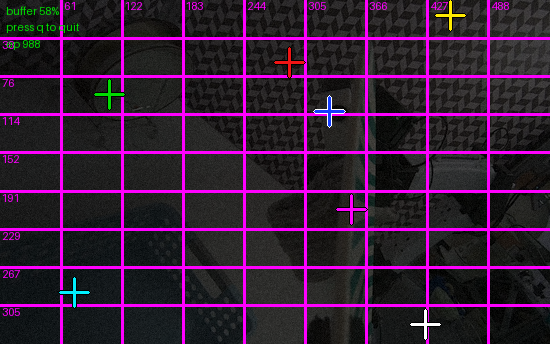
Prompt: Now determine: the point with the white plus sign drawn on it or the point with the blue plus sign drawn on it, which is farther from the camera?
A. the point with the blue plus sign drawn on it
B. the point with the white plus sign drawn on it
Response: B

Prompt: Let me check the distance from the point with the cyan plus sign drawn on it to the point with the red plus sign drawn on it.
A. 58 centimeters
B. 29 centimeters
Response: A

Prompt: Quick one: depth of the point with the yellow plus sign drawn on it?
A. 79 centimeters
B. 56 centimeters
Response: B

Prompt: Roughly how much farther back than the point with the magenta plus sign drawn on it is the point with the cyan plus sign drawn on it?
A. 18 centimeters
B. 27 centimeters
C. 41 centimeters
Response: B

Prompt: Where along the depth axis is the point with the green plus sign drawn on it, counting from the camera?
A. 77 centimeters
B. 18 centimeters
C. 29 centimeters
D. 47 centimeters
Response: D

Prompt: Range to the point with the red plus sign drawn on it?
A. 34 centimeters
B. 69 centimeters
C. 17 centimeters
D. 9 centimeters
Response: B

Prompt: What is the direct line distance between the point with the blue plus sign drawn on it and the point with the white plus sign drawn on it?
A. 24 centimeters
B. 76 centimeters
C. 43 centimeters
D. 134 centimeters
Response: B

